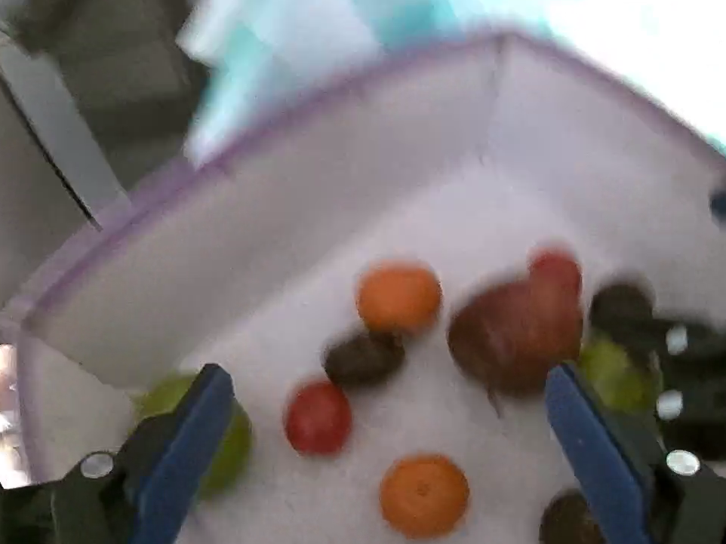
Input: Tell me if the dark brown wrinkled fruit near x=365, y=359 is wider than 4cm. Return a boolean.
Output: False
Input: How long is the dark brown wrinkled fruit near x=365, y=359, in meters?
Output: Estimated 0.043m.
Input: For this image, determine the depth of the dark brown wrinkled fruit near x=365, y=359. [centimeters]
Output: 22.7cm.
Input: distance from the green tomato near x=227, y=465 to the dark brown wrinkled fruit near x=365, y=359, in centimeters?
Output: My estimate is 8.7cm.
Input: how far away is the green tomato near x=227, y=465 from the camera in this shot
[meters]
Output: 0.196m or so.
